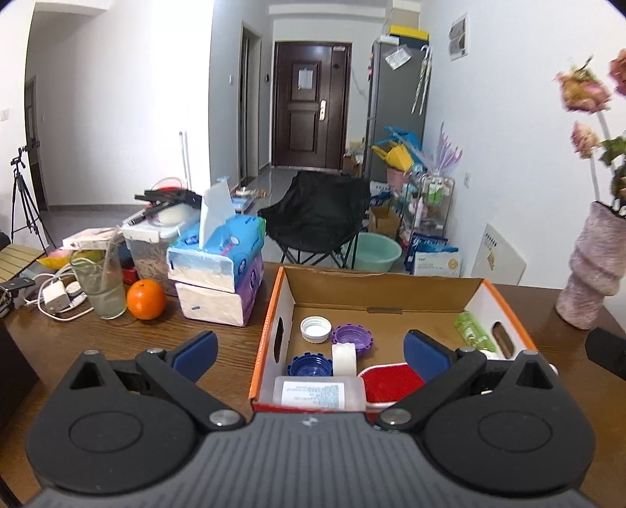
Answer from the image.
Query: Of pixel <121, 140> and the cardboard box at <384, 281>, is the latter farther from the camera? Return a boolean.
Result: false
Query: Of pixel <308, 160> and pixel <254, 258>, is the latter farther from the camera? Return a boolean.
Result: false
Query: Of pixel <306, 278> and pixel <205, 94>, is the latter farther from the camera? Return a boolean.
Result: true
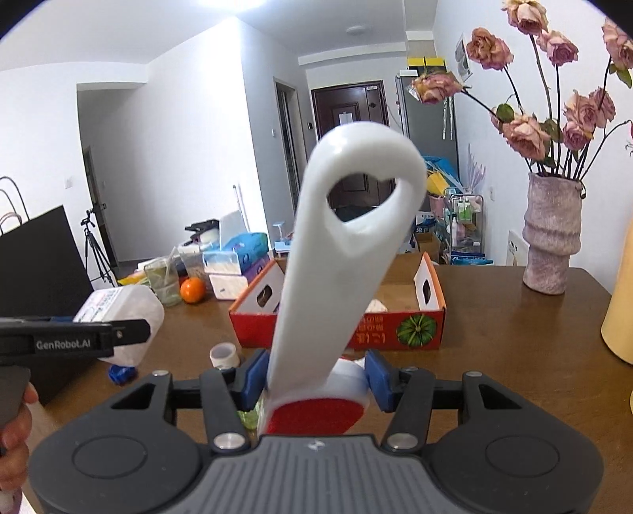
Query: Of the lint brush at <343, 245> and pixel <75, 344>, is the latter farther from the camera? Return a boolean.
Result: true
Query: Of pixel <218, 89> and pixel <274, 59>, is the latter farther from the camera? Return a boolean.
Result: true
Query: Of pixel <244, 186> and pixel <438, 162>, is the latter farther from the camera? Return a boolean.
Result: false
